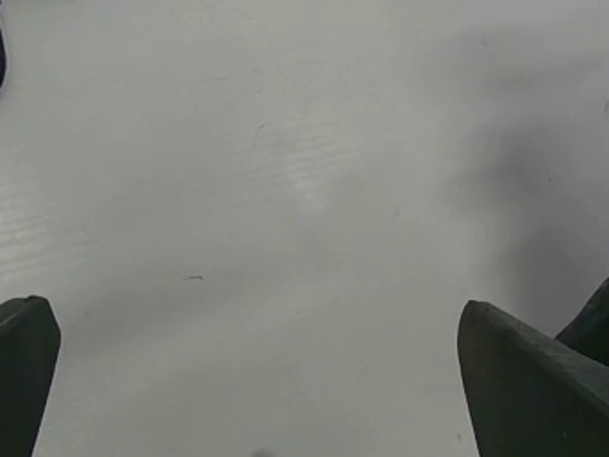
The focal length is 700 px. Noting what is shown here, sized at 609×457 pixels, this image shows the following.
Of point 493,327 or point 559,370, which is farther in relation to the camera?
point 493,327

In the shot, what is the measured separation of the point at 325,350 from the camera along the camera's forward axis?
0.32 m

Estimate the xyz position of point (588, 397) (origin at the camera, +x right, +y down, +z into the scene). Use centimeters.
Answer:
(3.7, 2.2, 9.1)

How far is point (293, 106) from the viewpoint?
32.2 centimetres

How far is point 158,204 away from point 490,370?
0.612 ft

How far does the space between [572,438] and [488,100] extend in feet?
1.02

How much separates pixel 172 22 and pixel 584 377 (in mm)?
247

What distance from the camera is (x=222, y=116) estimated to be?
304 millimetres

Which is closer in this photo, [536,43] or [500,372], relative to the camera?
[500,372]

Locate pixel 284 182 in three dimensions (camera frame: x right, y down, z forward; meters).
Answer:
(-0.009, -0.020, 0.315)

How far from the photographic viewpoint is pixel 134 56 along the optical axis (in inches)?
11.35

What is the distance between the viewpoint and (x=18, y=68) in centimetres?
26.5

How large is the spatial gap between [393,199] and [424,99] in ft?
0.19

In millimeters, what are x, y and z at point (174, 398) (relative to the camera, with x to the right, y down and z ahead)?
(-52, 69, 279)

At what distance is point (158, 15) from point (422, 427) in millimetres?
223

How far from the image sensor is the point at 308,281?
1.031ft

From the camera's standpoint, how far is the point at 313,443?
0.31 m

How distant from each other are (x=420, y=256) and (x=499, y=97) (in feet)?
0.35

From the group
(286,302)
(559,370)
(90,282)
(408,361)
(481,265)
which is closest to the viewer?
(559,370)

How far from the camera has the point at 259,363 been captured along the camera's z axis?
0.30 m

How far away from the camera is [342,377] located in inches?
12.46

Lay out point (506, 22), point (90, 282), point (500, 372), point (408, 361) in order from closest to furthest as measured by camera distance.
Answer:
point (500, 372), point (90, 282), point (408, 361), point (506, 22)

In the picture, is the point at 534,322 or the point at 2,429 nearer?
the point at 2,429
